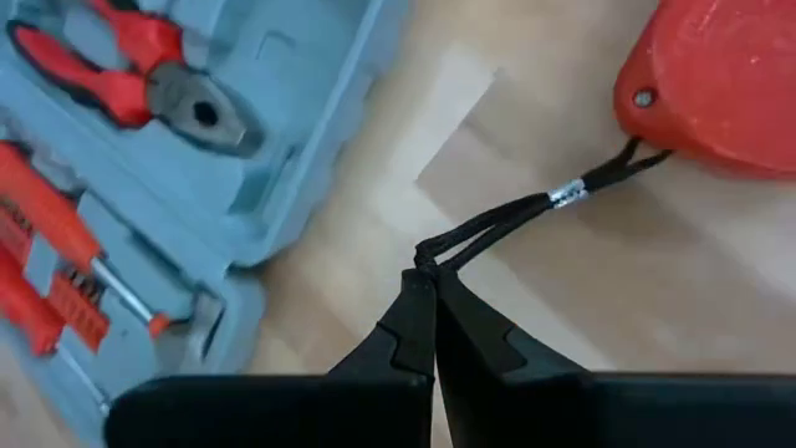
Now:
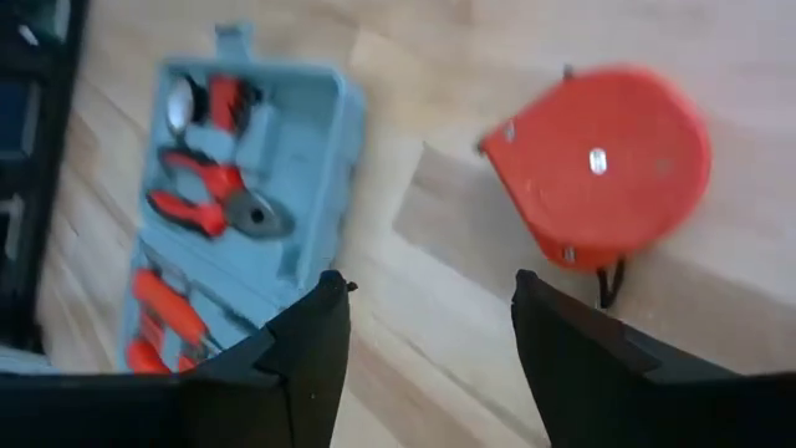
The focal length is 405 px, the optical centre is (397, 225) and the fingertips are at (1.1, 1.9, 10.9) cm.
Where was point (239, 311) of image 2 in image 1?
[158, 244]
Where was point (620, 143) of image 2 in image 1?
out of view
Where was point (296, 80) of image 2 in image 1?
out of view
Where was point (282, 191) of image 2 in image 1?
[249, 83]
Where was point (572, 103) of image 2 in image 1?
out of view
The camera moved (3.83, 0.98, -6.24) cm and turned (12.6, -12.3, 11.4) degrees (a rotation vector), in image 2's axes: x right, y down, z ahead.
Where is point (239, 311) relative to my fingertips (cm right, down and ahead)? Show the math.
In image 1: (158, 244)
Lens distortion: small
With the camera's turn undone = (158, 244) rotated by (-12.6, 12.3, -11.4) degrees = (272, 366)
Shift in y = 366 - 311 = 55 px
Pixels from centre = 366 - 225 = 141 px
Depth = (focal length · move down - pixels from centre · move ahead) / shift = (405 · 0.98 - 141 · (-6.24)) / 55 = (396.9 - (-879.84)) / 55 = 1276.74 / 55 = 23.2 cm
Right of the camera = (x - centre x) · depth / focal length = (239 - 397) · 23.2 / 405 = -9.1 cm
Down from the camera = (y - centre y) · depth / focal length = (311 - 225) · 23.2 / 405 = 4.9 cm
Offset = (right, down, depth) - fingertips = (-9.1, 4.9, 23.2) - (1.1, 1.9, 10.9) = (-10.2, 3.0, 12.3) cm
Between the fingers? no
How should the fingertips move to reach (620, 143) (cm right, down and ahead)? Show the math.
In image 1: out of view, so can't triangulate
Depth ≈ 12.0 cm
Right of the camera = (x - centre x) · depth / focal length = (620 - 397) · 12.0 / 405 = 6.6 cm
Down from the camera = (y - centre y) · depth / focal length = (143 - 225) · 12.0 / 405 = -2.4 cm
Offset = (right, down, depth) - fingertips = (6.6, -2.4, 12.0) - (1.1, 1.9, 10.9) = (5.5, -4.3, 1.1) cm
Between the fingers? no
